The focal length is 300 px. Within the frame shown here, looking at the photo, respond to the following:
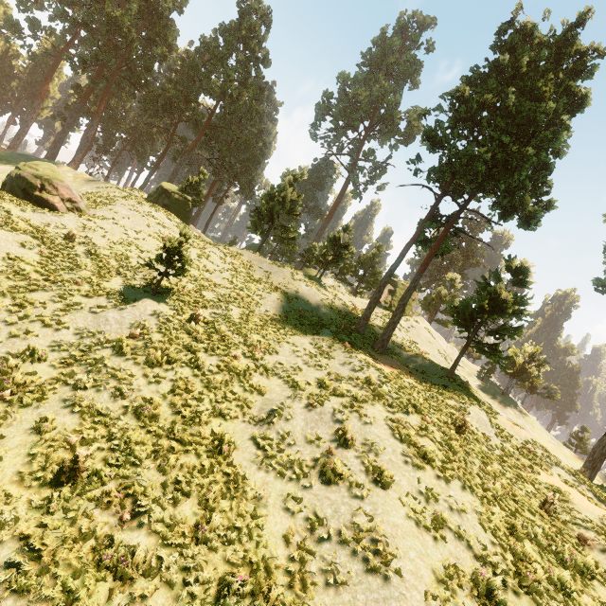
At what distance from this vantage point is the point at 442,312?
4656cm

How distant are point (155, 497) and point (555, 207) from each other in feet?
77.4

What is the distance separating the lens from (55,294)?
519 inches

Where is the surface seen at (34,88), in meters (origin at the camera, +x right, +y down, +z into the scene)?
(-54.01, -43.15, 60.97)

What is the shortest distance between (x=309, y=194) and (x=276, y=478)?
219ft

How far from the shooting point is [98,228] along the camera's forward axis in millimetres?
19688

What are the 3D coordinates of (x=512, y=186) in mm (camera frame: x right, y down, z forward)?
(12405, -6917, 17922)

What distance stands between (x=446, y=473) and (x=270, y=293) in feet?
47.4

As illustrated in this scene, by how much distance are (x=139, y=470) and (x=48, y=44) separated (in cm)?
9039

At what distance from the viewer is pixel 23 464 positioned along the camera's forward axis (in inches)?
282

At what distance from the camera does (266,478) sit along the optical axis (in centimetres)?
848

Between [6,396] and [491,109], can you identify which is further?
[491,109]

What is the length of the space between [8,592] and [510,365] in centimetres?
4508

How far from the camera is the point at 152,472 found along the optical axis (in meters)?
7.72

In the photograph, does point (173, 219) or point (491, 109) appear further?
point (173, 219)

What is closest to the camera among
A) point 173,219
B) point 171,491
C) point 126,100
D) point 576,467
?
point 171,491

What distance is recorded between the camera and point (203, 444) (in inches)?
351

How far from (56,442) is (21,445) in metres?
0.75

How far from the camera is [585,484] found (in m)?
15.4

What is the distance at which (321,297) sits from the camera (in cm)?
2555

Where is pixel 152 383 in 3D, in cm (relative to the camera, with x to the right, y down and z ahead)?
(-520, 280, 1049)

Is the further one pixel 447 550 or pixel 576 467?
pixel 576 467

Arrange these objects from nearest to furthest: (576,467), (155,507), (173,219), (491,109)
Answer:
(155,507) → (491,109) → (173,219) → (576,467)
